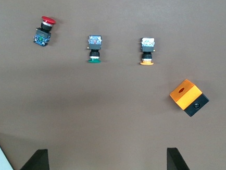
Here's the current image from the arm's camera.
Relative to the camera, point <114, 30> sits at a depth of 57.7 cm.
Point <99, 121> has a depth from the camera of 65.3 cm.
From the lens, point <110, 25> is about 57.4 cm away.
